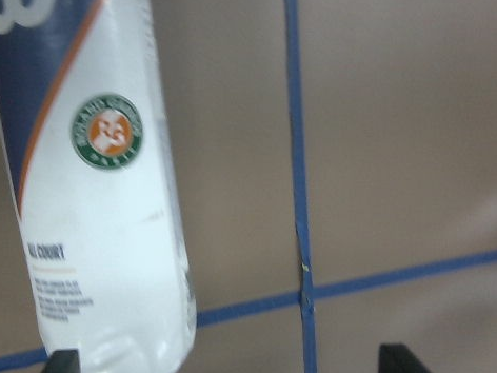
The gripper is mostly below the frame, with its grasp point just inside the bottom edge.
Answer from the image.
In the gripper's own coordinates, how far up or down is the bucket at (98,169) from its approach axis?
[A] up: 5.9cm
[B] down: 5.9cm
A

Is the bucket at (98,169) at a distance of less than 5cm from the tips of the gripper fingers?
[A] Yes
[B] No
B

